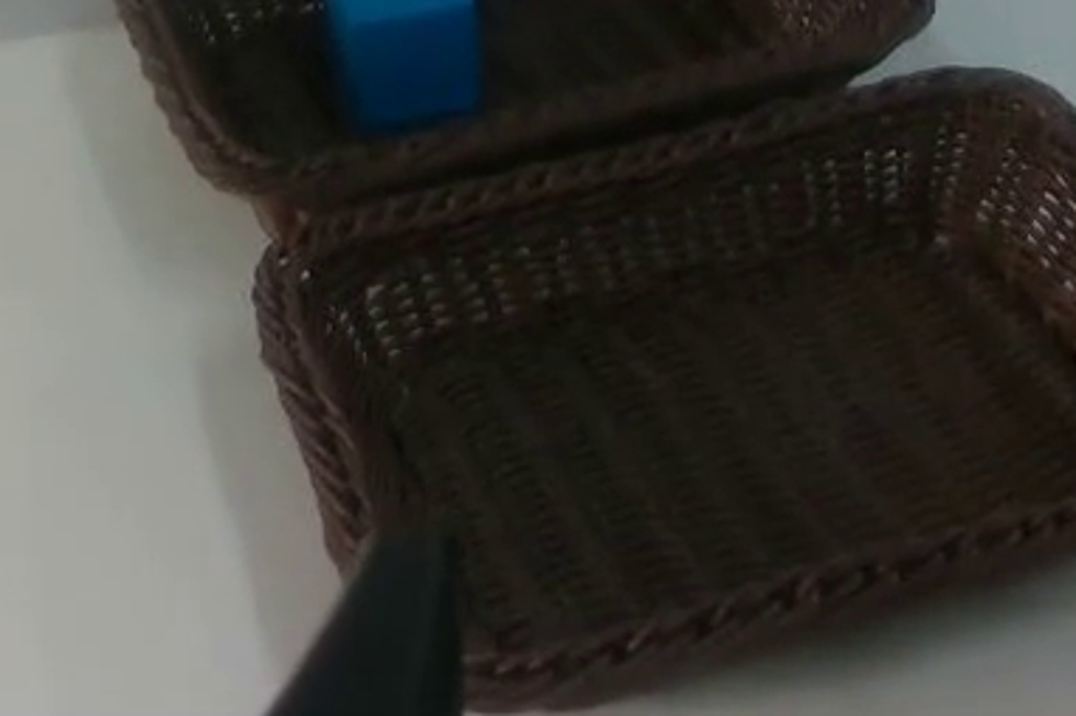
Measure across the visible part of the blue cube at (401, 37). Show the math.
True span ≈ 5.9 cm
Edges: (326, 50), (476, 25)
Apparent span = sqrt((476 - 326)^2 + (50 - 25)^2) = 152 px
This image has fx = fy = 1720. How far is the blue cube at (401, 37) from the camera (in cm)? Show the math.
Depth = focal length * true span / apparent span = 1720 * 5.9 / 152 = 66.8 cm
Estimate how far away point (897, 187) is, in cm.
62.4
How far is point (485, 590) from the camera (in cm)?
51.2
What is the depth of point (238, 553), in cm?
54.4
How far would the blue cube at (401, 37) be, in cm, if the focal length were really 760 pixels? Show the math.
Depth = focal length * true span / apparent span = 760 * 5.9 / 152 = 29.5 cm
